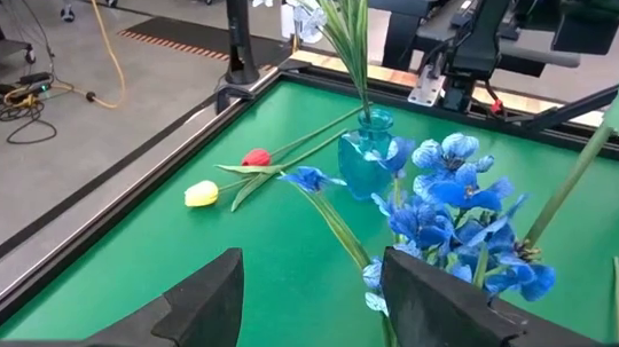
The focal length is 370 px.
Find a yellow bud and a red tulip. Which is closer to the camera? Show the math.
Yellow bud: pixel (201, 195), depth ≈ 51.9 cm
Red tulip: pixel (257, 157), depth ≈ 58.7 cm
Compare the depths: 51.9 < 58.7
Closer: yellow bud
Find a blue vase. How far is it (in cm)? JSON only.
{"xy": [363, 143], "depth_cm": 48.8}
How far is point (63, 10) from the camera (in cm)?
355.6
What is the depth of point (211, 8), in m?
3.885
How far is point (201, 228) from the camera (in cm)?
50.7
